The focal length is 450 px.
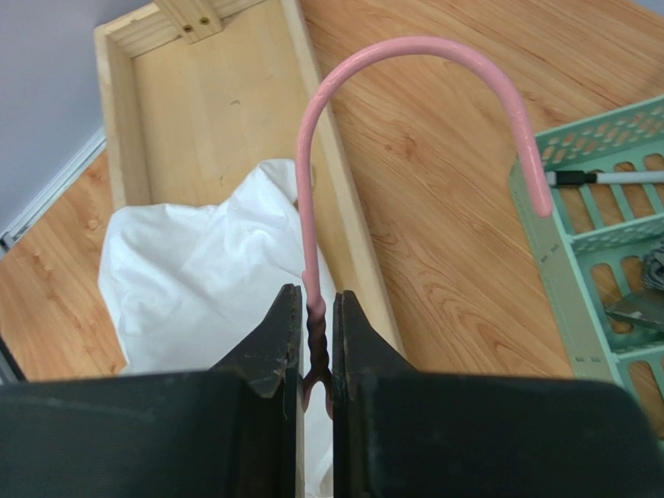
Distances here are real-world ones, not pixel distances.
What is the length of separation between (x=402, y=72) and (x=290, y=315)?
410 millimetres

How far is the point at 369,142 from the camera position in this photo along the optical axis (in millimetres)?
454

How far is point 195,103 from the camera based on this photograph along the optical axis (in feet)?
1.674

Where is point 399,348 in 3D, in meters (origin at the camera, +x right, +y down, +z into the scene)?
(0.054, 0.079, 0.359)

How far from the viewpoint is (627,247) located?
1.214 feet

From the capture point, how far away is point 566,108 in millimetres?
415

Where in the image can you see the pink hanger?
(405, 47)

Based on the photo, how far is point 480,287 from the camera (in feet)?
1.300

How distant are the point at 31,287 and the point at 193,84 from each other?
30.6 centimetres

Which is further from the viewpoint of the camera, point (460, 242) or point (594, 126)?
point (460, 242)

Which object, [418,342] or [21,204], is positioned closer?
[418,342]

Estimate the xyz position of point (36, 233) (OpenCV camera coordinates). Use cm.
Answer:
(-35.9, -1.9, 52.9)

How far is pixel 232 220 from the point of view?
0.435 m

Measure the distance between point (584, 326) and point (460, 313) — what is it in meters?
0.105

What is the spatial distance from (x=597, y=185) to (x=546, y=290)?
4.08 inches

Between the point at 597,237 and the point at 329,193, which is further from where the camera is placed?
the point at 329,193

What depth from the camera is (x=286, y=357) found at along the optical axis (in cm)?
8.8

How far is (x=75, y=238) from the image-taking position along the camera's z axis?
1.684 ft
